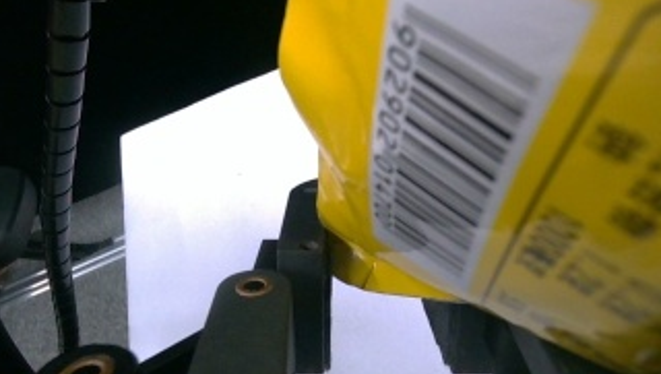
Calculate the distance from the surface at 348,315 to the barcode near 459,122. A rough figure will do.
19 centimeters

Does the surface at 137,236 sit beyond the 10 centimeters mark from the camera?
yep

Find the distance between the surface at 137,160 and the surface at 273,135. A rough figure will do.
I get 12 centimeters.

